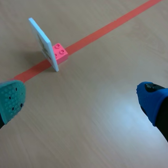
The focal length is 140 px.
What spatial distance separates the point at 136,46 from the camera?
314 mm

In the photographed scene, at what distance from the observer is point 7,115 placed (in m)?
0.096

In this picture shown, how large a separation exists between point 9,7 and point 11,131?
0.288 meters

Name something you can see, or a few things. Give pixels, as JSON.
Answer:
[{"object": "small leaf card", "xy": [43, 43]}]

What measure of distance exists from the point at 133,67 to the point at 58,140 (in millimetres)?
211

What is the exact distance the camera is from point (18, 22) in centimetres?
32.6

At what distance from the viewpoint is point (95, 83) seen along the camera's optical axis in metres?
0.279

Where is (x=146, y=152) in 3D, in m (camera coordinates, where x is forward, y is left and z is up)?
(0.236, -0.111, -0.124)

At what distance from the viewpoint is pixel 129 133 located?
0.247m

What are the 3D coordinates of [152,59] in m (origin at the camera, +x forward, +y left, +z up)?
(0.303, -0.157, 0.056)

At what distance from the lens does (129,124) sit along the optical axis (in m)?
0.253

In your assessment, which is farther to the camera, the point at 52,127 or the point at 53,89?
the point at 53,89

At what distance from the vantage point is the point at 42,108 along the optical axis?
260 millimetres

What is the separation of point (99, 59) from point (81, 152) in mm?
186

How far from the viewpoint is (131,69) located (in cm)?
29.3

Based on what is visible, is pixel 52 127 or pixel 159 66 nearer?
pixel 52 127

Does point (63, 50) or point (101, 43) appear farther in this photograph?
point (101, 43)
